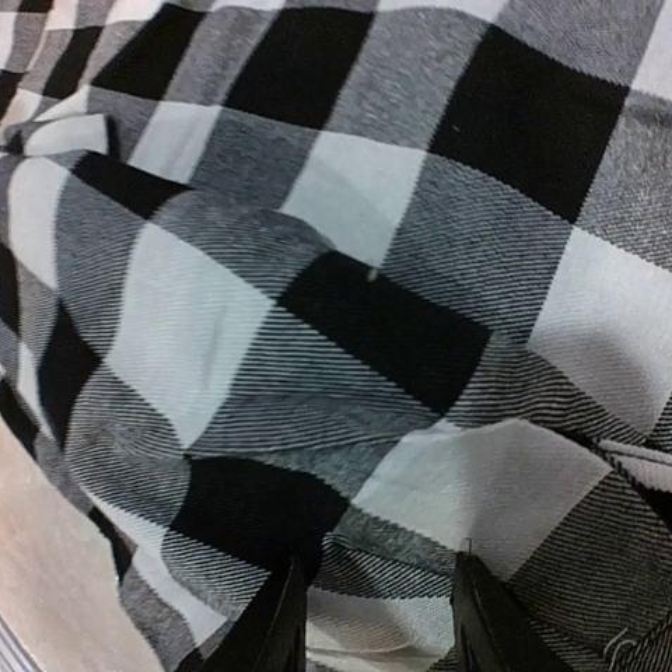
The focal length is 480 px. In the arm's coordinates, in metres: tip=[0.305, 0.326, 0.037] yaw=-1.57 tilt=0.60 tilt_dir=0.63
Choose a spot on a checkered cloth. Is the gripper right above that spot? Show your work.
Checkered cloth: pixel (294, 276)
Where the gripper would land: (378, 580)
Offset right in the picture ~ -0.012 m
Offset up in the picture ~ 0.064 m
Picture right, in the arm's axes = (cos(yaw), sin(yaw)) = (cos(-1.57), sin(-1.57)) = (0.001, -1.000)
Picture up, in the arm's axes = (-sin(yaw), cos(yaw)) = (1.000, 0.001)
Move = offset right * picture right + offset up * picture up = -0.012 * (0.001, -1.000) + 0.064 * (1.000, 0.001) = (0.064, 0.012) m
New position = tip + move = (0.305, 0.326) + (0.064, 0.012) = (0.369, 0.338) m
Length of the move = sqrt(0.064**2 + 0.012**2) = 0.065 m
Lined up (within 0.02 m)? 0.065 >= 0.02, so no
